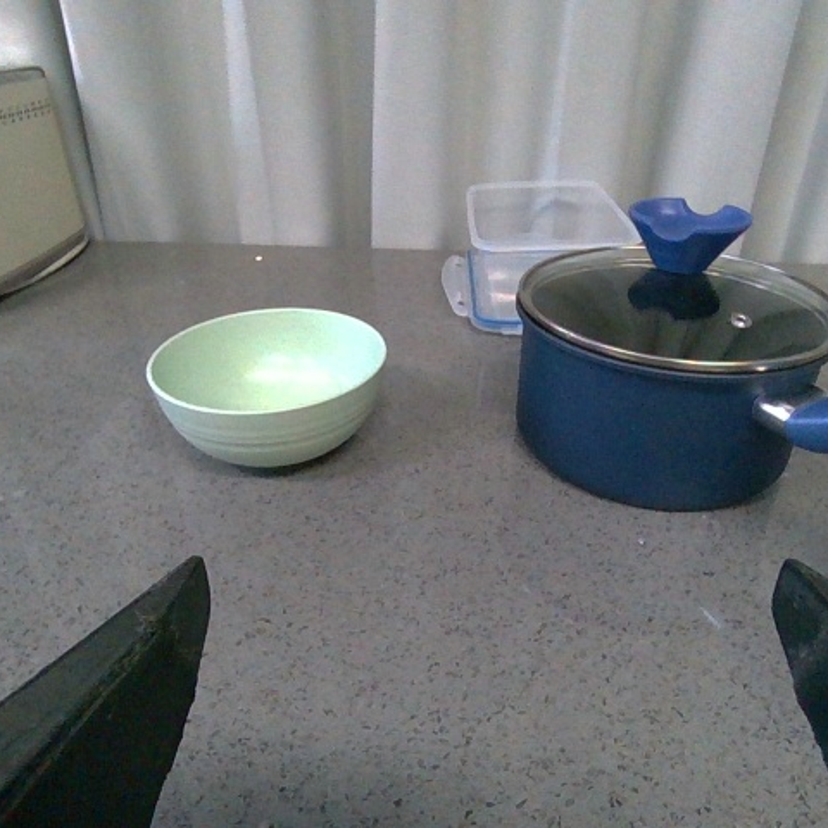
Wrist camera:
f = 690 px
Question: In order to align with the green bowl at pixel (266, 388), should the arm translate left or right?
Answer: left

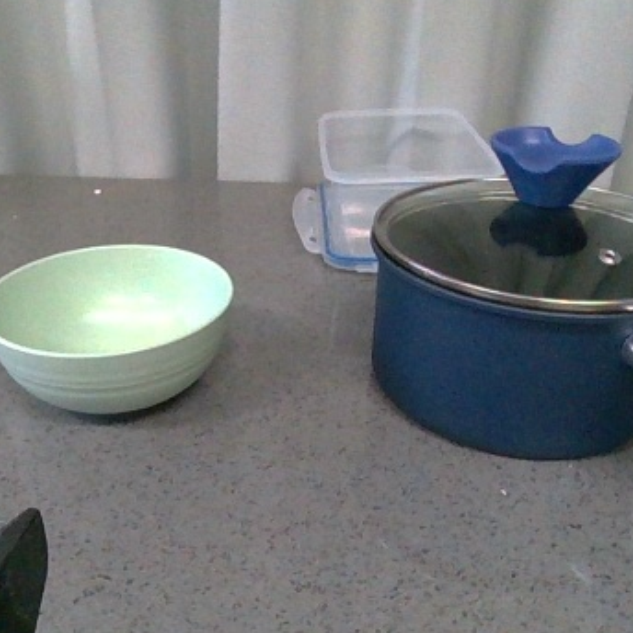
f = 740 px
Question: In order to align with the green bowl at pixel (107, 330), should the arm translate left or right?
Answer: left

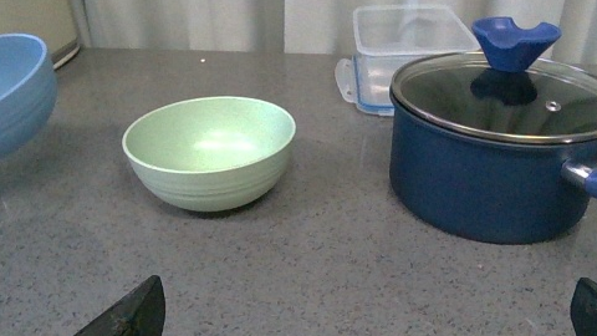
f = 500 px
Question: In order to align with the green bowl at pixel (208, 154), should the arm translate left or right?
Answer: left

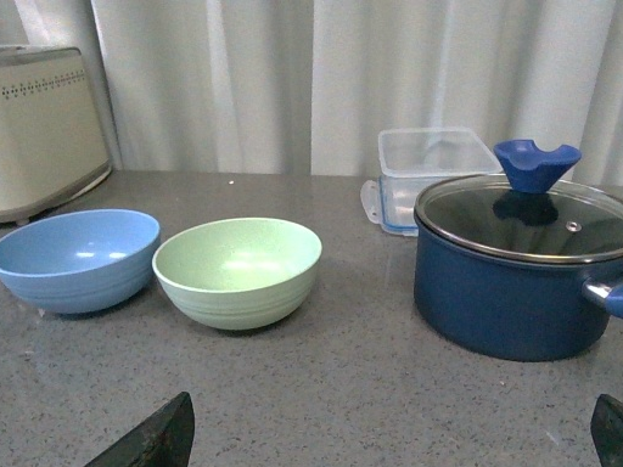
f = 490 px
Question: In order to align with the blue bowl at pixel (33, 260), should the arm translate left or right?
Answer: left

